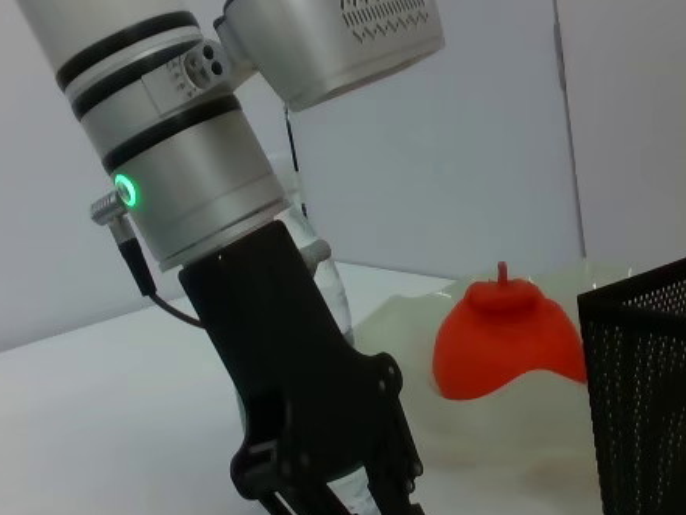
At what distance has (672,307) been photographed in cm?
38.5

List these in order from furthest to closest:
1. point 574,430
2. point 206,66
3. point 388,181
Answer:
point 388,181, point 574,430, point 206,66

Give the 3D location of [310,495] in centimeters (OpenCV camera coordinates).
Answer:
(-1.2, 8.8, 34.8)

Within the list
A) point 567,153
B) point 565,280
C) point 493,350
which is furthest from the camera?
point 567,153

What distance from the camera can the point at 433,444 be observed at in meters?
0.517

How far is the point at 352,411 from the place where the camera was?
35.5 cm

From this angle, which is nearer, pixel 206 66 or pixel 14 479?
pixel 206 66

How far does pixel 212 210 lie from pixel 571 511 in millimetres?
216

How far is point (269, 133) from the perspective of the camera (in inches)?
40.05

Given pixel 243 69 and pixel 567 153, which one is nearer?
pixel 243 69

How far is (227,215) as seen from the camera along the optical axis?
0.345 meters

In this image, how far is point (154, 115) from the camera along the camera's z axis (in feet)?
1.106

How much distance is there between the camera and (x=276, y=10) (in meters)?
0.323

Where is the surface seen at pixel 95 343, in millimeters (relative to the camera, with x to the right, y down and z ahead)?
(-225, 78, 857)

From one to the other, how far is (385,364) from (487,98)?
44.0cm

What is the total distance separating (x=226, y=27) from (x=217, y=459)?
29.5 cm

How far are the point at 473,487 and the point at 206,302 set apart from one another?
0.614ft

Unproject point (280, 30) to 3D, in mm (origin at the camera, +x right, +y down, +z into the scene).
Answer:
(-21, -78, 325)

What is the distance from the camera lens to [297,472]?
341mm

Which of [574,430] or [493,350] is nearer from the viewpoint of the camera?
[574,430]

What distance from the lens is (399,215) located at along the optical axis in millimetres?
909

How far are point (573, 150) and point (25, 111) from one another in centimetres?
50.5

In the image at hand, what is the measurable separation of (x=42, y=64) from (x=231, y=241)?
61.7 cm
